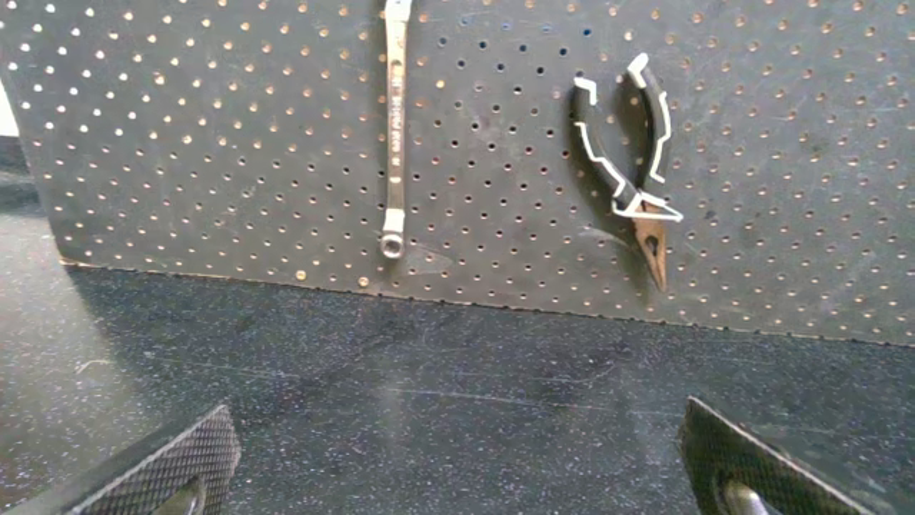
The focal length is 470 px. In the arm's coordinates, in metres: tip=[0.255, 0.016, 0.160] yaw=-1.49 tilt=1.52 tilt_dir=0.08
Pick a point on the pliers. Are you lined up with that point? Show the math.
Pliers: pixel (651, 246)
Spot straight below the gripper: below the image
Gap right in the image ≈ 0.139 m
Gap up in the image ≈ 0.237 m
Image right, in the arm's axes = (cos(yaw), sin(yaw)) = (cos(-1.49), sin(-1.49)) = (0.081, -0.997)
Image up, in the arm's axes = (-sin(yaw), cos(yaw)) = (0.997, 0.081)
Move = gap right · image right + gap up · image up = 0.139 · (0.081, -0.997) + 0.237 · (0.997, 0.081) = (0.248, -0.119) m
Goal = tip + move = (0.255, 0.016) + (0.248, -0.119) = (0.503, -0.103) m
Distance to move = √(0.248² + (-0.119)²) = 0.275 m
Lined up (within 0.02 m)? 0.275 ≥ 0.02, so no
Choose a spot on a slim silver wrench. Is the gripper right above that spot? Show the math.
Slim silver wrench: pixel (393, 129)
Spot straight below the gripper: below the image
Gap right in the image ≈ -0.053 m
Gap up in the image ≈ 0.251 m
Image right, in the arm's axes = (cos(yaw), sin(yaw)) = (cos(-1.49), sin(-1.49)) = (0.081, -0.997)
Image up, in the arm's axes = (-sin(yaw), cos(yaw)) = (0.997, 0.081)
Move = gap right · image right + gap up · image up = -0.053 · (0.081, -0.997) + 0.251 · (0.997, 0.081) = (0.246, 0.073) m
Goal = tip + move = (0.255, 0.016) + (0.246, 0.073) = (0.501, 0.089) m
Distance to move = √(0.246² + 0.073²) = 0.257 m
Lined up (within 0.02 m)? 0.257 ≥ 0.02, so no
